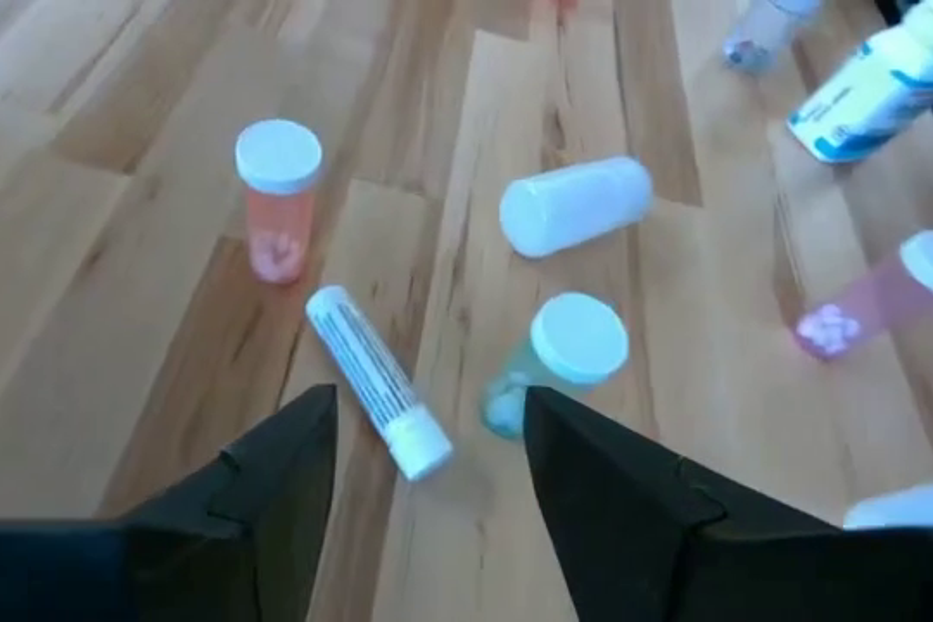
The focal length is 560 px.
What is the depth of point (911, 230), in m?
0.301
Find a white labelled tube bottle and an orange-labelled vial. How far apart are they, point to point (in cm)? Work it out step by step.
White labelled tube bottle: at (405, 422), depth ~ 18.5 cm
Orange-labelled vial: at (277, 152), depth ~ 17.1 cm
Gap in the image plane ~ 9.4 cm
Depth gap = 18.5 - 17.1 = 1.4 cm
Straight-line distance = sqrt(gap in the image plane**2 + depth gap**2) = sqrt(9.4**2 + 1.4**2) = 9.5 cm
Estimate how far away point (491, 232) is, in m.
0.250
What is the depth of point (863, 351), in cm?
25.2
